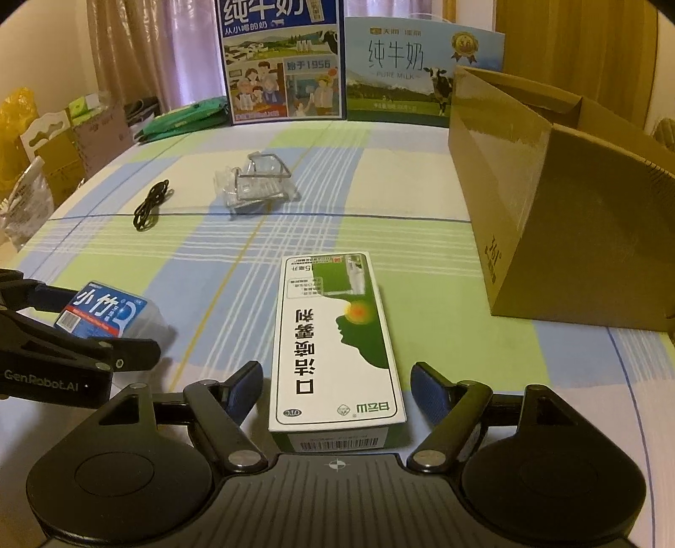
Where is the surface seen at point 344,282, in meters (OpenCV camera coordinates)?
(0.004, -0.005, 0.169)

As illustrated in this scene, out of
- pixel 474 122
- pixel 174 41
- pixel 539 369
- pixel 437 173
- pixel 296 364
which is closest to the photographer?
pixel 296 364

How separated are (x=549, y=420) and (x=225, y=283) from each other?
8.38 inches

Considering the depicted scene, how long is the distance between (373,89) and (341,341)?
19.15 inches

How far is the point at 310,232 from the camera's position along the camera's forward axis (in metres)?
0.265

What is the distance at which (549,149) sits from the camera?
0.109 m

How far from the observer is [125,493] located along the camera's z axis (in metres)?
0.039

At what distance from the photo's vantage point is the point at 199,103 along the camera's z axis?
0.497 meters

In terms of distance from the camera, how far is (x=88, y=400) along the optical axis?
9.1 centimetres

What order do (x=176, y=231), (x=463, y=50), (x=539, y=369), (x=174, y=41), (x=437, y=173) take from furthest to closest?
(x=174, y=41) → (x=463, y=50) → (x=437, y=173) → (x=176, y=231) → (x=539, y=369)

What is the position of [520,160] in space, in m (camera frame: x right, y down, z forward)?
(0.101, -0.072, 0.141)

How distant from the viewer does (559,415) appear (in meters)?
0.067

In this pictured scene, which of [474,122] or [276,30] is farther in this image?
[276,30]

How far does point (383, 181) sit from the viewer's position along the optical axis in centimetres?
32.6

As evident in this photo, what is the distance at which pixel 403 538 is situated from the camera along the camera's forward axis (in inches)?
1.47

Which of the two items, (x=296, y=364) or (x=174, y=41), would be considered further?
(x=174, y=41)

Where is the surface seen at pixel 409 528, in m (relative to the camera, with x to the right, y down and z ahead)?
(0.012, 0.038, 0.039)

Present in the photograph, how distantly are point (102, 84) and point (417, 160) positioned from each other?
196.0 cm

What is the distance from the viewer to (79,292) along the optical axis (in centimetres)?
16.8

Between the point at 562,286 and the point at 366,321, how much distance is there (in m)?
0.129

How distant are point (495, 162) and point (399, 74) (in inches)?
14.09

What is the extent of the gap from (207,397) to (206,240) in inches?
8.37
